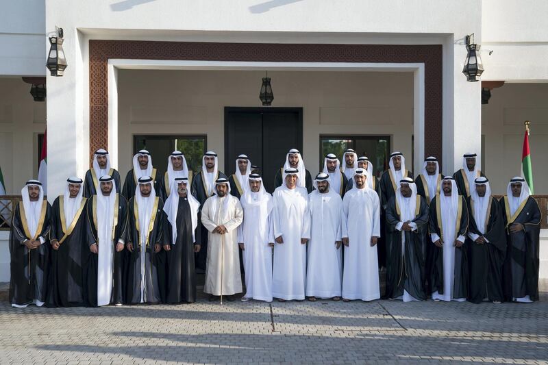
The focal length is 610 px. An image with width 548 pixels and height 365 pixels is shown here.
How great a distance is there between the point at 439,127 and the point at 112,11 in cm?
506

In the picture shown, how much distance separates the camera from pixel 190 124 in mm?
11688

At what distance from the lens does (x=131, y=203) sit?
25.8ft

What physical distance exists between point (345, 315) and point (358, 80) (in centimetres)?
595

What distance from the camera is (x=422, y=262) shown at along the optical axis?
7926 mm

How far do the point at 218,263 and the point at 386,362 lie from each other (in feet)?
9.90

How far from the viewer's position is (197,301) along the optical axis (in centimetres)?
791

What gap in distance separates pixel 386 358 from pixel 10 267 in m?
5.19

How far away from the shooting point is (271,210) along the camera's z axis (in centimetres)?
801

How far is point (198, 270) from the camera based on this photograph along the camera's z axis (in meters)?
8.87

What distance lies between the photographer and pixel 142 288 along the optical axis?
7695 millimetres

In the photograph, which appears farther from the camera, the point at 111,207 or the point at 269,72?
the point at 269,72

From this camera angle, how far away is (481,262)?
790 centimetres

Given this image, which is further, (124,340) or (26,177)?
(26,177)

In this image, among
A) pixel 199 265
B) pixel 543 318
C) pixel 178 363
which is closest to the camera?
pixel 178 363

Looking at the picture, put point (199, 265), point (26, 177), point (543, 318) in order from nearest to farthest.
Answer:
point (543, 318)
point (199, 265)
point (26, 177)

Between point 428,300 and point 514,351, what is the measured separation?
7.61 feet

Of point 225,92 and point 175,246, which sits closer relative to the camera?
point 175,246

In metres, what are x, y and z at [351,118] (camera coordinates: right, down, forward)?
(1.51, -1.26, 11.88)

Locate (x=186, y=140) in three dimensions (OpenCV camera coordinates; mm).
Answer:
(-1711, -819, 11883)

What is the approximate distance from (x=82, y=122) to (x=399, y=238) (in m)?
4.77

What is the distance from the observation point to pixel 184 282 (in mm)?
7754

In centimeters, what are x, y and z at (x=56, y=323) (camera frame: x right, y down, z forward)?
(-242, 157, 676)
